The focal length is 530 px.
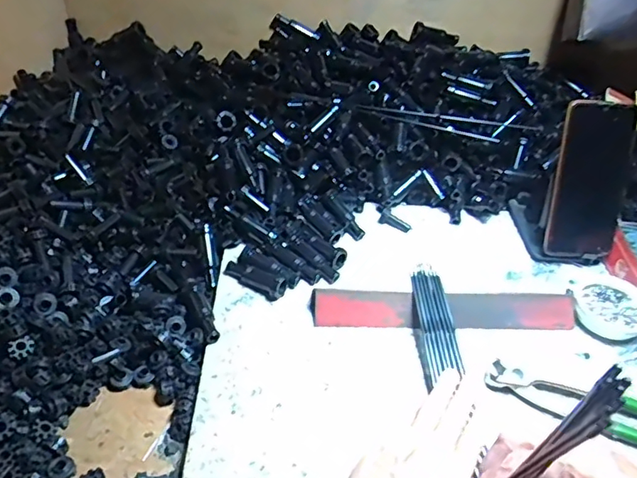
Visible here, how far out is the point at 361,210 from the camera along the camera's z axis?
66.2 centimetres

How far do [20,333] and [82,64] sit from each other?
1.369 ft

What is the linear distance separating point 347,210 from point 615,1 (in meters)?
0.444

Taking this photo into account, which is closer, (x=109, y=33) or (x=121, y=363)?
(x=121, y=363)

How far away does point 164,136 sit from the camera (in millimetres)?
641

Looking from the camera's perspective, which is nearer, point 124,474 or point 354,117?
point 124,474

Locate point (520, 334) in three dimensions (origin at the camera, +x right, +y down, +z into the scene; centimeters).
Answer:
(20.2, 9.6, 52.7)

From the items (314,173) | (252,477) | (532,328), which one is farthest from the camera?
(314,173)

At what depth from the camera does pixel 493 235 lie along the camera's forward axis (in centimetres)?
65.5

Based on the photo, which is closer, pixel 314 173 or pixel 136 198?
pixel 136 198

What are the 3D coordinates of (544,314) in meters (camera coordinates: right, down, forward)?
(0.231, 0.077, 0.538)

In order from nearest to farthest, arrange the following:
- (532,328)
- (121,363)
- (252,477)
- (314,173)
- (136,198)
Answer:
1. (252,477)
2. (121,363)
3. (532,328)
4. (136,198)
5. (314,173)

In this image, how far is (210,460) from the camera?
40.9cm

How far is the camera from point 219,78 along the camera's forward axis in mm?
742

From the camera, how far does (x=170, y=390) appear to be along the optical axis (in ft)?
1.529

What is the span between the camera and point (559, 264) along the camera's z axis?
0.616 m

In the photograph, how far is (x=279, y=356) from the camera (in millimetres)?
486

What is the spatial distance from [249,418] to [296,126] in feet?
1.137

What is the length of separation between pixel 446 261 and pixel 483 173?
144 millimetres

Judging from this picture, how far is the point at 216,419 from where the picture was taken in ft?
1.430

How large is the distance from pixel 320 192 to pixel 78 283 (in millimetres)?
299

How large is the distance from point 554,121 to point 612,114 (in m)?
0.156

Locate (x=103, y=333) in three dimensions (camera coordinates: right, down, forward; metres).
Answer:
(-0.193, 0.085, 0.479)
